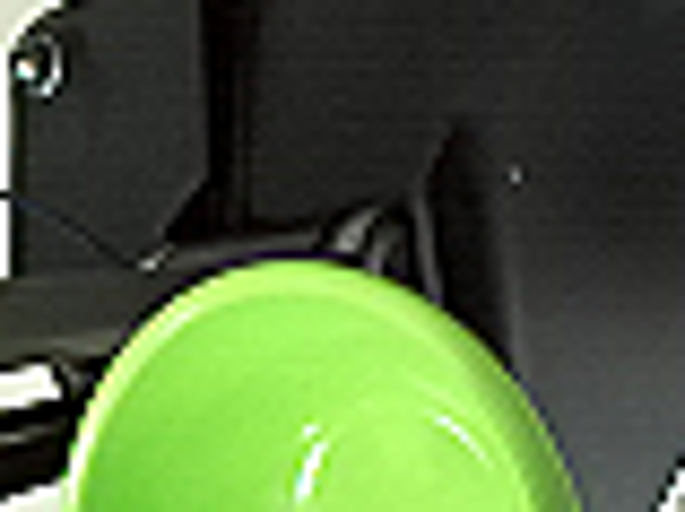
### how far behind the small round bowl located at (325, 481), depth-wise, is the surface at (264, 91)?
I'd say 423 millimetres.

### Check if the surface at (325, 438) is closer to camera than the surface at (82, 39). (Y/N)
Y

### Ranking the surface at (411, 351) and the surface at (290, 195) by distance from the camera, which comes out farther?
The surface at (290, 195) sits farther back.

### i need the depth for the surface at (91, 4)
Looks like 686 millimetres.

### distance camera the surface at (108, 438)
Estimated at 174 millimetres.

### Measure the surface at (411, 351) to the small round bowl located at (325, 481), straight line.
The distance is about 47 millimetres.

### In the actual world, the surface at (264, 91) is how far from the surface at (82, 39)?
They're about 177 millimetres apart.

